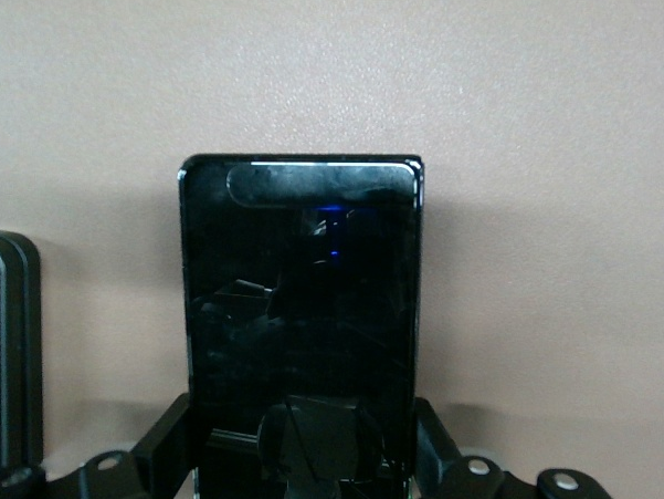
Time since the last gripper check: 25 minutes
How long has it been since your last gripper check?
25 minutes

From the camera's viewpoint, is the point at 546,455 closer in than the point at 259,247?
no

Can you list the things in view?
Glossy black phone-like device, black gripper parts, dark rounded object at the left edge, beige surface

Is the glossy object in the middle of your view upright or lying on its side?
It is upright, with one of its short edges at the top.

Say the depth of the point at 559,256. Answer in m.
0.132 metres

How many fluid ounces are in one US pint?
16 fluid ounces

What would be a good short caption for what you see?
Shiny black phone-like device near gripper

